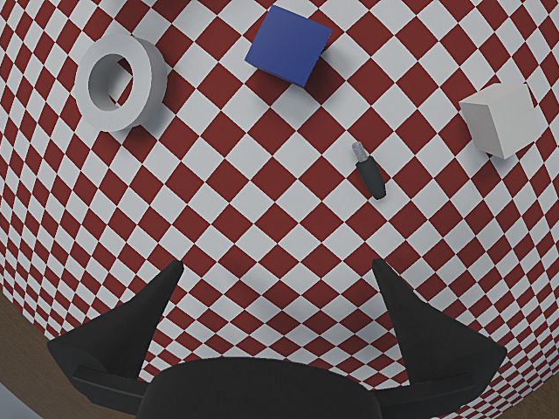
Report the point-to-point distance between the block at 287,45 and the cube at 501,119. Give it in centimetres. About 10.9 cm.
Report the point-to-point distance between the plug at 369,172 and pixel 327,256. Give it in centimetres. About 6.1 cm.
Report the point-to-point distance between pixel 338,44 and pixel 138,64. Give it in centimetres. About 10.4 cm.
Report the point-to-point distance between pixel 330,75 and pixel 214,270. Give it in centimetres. About 13.9 cm.
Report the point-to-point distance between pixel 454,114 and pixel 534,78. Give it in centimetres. About 7.3 cm.
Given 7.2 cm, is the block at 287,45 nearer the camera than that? No.
